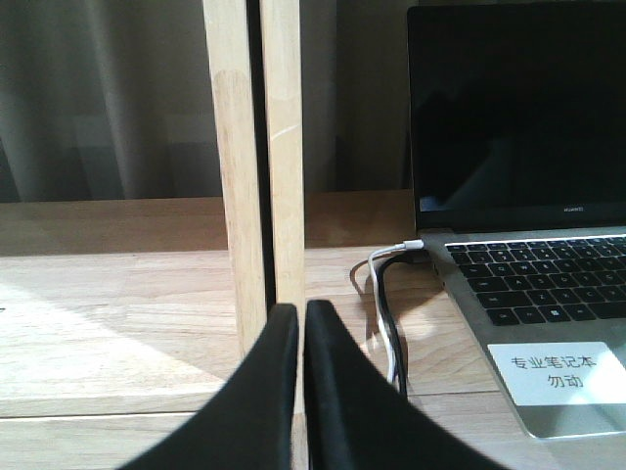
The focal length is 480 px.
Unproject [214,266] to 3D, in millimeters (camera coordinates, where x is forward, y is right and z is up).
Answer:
(440, -80, -47)

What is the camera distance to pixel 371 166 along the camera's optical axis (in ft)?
2.124

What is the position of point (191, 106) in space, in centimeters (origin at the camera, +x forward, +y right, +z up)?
(61.2, -14.1, 13.7)

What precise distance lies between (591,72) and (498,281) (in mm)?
235

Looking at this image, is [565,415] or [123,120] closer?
[565,415]

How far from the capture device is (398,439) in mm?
64

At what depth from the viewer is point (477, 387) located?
32.3 centimetres

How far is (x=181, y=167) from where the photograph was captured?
0.644 metres

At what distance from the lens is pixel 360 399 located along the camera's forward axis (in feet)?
0.246

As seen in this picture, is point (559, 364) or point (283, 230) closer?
point (283, 230)

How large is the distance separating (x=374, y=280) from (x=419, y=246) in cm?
7.3

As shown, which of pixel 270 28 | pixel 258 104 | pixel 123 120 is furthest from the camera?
pixel 123 120

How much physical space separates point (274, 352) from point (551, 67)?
475 mm

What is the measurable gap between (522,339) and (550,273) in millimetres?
95

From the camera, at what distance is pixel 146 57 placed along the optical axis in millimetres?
583

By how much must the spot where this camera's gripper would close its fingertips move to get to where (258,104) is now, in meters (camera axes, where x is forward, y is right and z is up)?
(0.123, -0.022, 0.086)

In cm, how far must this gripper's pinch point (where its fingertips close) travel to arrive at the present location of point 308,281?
30.2

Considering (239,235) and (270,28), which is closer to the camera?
(270,28)

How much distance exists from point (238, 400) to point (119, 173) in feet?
2.046

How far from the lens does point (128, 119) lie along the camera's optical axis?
2.011 ft

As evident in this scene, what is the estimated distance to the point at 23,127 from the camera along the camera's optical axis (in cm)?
61.1

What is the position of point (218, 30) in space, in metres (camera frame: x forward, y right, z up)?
(0.216, -0.037, 0.082)

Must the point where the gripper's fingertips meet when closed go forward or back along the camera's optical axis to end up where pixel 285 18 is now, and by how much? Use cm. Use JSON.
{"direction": "forward", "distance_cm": 9.8}

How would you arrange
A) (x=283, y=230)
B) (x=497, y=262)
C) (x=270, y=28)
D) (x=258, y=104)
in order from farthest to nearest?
(x=497, y=262) > (x=283, y=230) > (x=258, y=104) > (x=270, y=28)

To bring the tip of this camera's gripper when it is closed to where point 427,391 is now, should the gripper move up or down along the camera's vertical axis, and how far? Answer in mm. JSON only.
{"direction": "down", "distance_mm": 87}

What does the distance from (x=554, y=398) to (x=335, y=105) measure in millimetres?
417

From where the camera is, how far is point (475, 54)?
462mm
